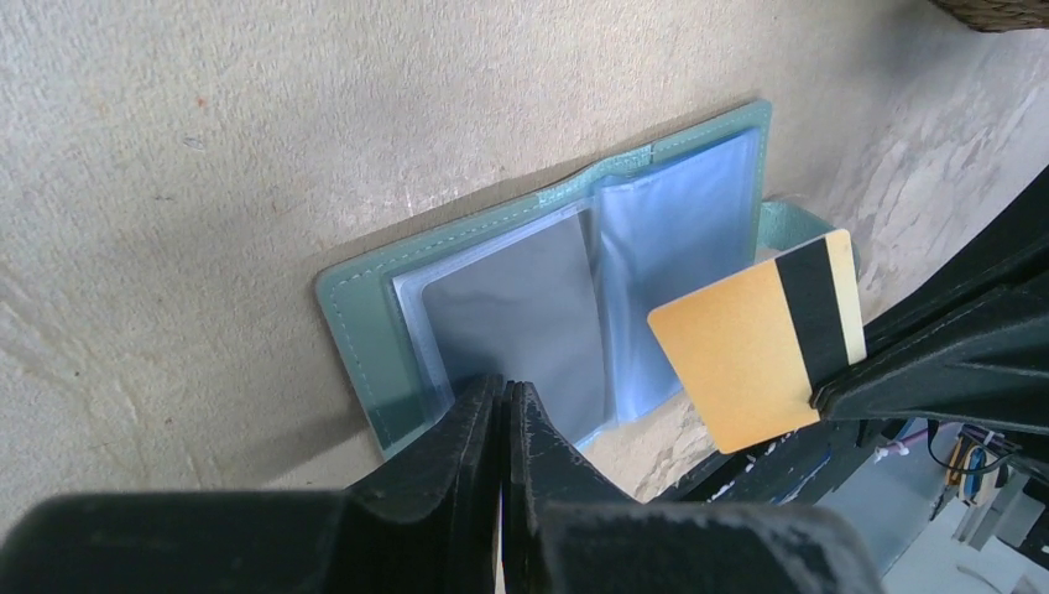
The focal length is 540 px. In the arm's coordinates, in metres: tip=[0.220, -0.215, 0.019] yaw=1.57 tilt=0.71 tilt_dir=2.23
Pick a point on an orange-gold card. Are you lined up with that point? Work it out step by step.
Orange-gold card: at (742, 359)
Where the gripper would land, going straight down: (482, 367)
Offset right in the image ~ 0.066 m
Offset up in the image ~ 0.001 m
Image right, in the arm's axes = (cos(yaw), sin(yaw)) = (cos(1.57), sin(1.57)) = (0.001, 1.000)
Image up, in the arm's axes = (-sin(yaw), cos(yaw)) = (-1.000, 0.001)
Move = offset right * image right + offset up * image up = 0.066 * (0.001, 1.000) + 0.001 * (-1.000, 0.001) = (-0.001, 0.066) m
New position = tip + move = (0.220, -0.215) + (-0.001, 0.066) = (0.219, -0.149) m
Distance to move = sqrt((-0.001)**2 + 0.066**2) = 0.066 m
Lined up (within 0.02 m)? 0.066 >= 0.02, so no
